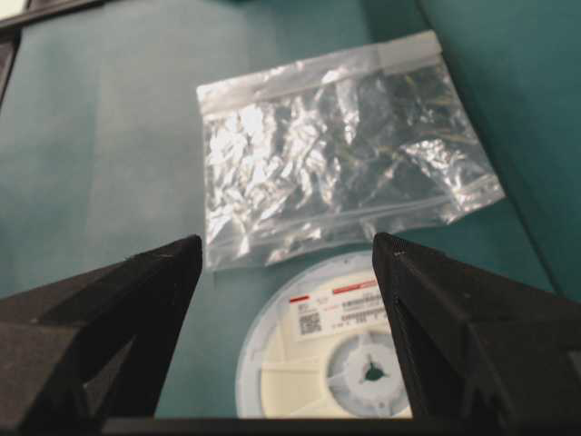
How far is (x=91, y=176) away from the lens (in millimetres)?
536

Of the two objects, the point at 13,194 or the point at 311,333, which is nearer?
the point at 311,333

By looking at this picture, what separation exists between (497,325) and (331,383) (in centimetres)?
30.1

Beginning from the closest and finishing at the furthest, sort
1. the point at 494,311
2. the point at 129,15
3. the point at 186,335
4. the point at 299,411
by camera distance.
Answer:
1. the point at 494,311
2. the point at 299,411
3. the point at 186,335
4. the point at 129,15

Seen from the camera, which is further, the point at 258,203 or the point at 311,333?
the point at 258,203

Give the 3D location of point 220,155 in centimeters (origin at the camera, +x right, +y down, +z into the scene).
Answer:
(-5.8, -6.1, 51.4)

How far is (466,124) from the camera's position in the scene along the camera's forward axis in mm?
471

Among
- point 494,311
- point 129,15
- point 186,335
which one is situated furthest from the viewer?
point 129,15

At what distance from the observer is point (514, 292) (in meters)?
0.098

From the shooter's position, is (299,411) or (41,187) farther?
(41,187)

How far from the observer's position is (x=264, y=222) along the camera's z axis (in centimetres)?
46.2

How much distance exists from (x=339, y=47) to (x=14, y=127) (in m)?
0.338

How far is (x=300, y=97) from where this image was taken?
0.530 metres

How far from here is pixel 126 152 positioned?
21.41 inches

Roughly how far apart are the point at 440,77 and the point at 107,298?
18.01 inches

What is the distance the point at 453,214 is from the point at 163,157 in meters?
0.258

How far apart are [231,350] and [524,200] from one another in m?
0.234

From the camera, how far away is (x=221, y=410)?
38.6cm

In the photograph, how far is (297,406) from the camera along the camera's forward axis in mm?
369

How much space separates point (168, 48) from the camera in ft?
2.035

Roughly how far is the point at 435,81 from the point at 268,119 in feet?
0.484

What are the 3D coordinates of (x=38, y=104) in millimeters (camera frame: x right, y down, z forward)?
(-259, -127, 615)

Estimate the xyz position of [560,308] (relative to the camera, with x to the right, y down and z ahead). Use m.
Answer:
(0.041, 0.012, 0.089)
